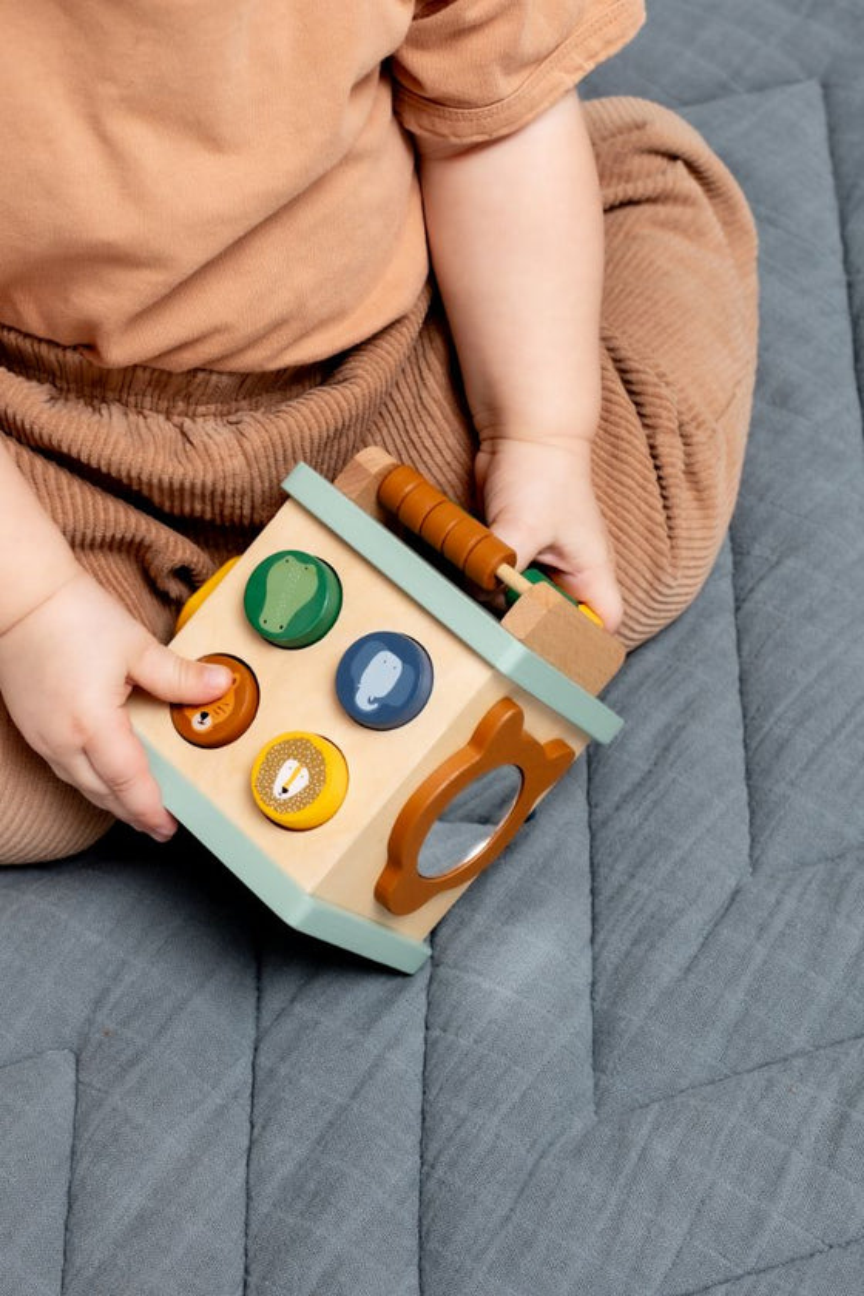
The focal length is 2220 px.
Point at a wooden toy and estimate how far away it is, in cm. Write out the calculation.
Pixel: (375, 708)
Opposite edges: (297, 926), (449, 505)
Apparent size = sqrt((449 - 297)**2 + (926 - 505)**2) = 448 px
Real size ~ 15.5 cm
Distance from the camera = focal length * real size / apparent size = 2220 * 15.5 / 448 = 76.8 cm
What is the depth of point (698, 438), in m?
0.882
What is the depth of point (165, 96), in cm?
74.0
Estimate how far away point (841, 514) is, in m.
0.896
